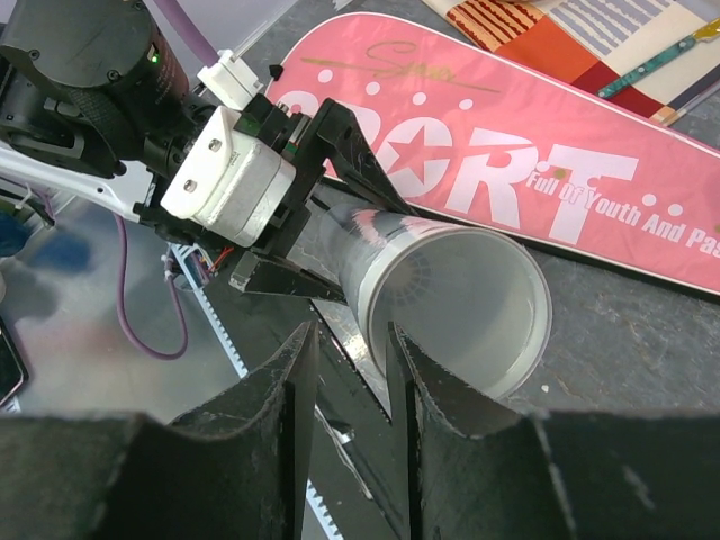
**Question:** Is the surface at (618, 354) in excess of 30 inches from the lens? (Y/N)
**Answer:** N

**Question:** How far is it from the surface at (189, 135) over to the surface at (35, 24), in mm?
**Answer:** about 84 millimetres

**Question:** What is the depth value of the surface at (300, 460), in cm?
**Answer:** about 9.8 centimetres

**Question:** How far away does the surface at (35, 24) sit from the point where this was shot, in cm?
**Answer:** about 19.4 centimetres

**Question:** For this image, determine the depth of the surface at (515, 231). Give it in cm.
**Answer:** about 46.7 centimetres

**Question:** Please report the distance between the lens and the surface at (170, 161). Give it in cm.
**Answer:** about 26.3 centimetres

